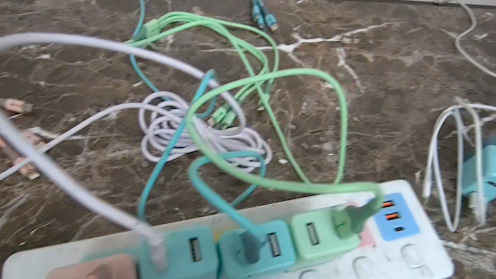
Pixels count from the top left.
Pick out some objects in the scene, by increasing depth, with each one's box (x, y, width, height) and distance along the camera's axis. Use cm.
- green charging cable: [185, 68, 198, 166]; 17.2 cm
- green charger: [289, 208, 73, 62]; 18.7 cm

